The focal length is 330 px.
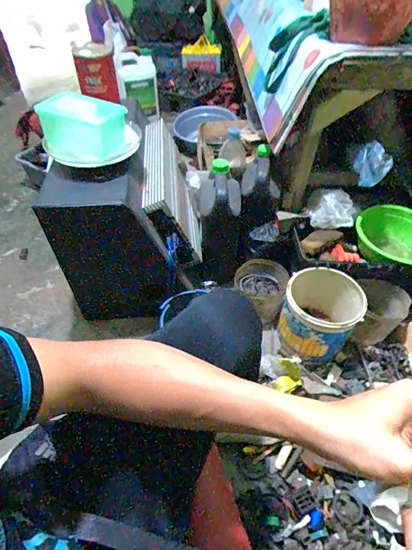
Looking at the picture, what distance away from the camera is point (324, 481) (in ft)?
2.150

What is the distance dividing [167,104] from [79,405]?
6.793 ft

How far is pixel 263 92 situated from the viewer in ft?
3.000

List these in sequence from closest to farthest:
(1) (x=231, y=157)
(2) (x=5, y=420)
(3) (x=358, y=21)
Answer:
(2) (x=5, y=420)
(3) (x=358, y=21)
(1) (x=231, y=157)

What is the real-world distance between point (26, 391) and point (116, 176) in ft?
1.864

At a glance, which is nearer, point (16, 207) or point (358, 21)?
point (358, 21)

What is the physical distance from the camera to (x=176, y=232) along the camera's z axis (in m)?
0.838

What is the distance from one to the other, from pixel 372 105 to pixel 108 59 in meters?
0.636

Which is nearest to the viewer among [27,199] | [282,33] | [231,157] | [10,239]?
[282,33]

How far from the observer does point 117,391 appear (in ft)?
1.040

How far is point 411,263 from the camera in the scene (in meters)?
0.858

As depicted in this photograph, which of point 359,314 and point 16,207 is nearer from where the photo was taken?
point 359,314

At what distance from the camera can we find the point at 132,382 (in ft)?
1.052

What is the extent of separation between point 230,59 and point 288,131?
3.915 ft

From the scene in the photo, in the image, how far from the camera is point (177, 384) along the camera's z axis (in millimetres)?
316

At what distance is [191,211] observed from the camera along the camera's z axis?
941 millimetres

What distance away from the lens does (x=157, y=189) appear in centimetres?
77.4

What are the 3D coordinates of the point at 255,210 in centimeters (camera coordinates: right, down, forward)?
(13.9, -17.9, 92.6)

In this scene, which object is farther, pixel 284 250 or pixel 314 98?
pixel 284 250

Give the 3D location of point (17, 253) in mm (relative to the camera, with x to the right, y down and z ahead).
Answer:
(-630, -72, 1127)

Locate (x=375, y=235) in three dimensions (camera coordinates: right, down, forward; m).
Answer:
(0.488, -0.112, 0.957)

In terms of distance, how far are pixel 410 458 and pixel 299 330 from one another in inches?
22.28

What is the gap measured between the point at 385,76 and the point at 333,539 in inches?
37.22
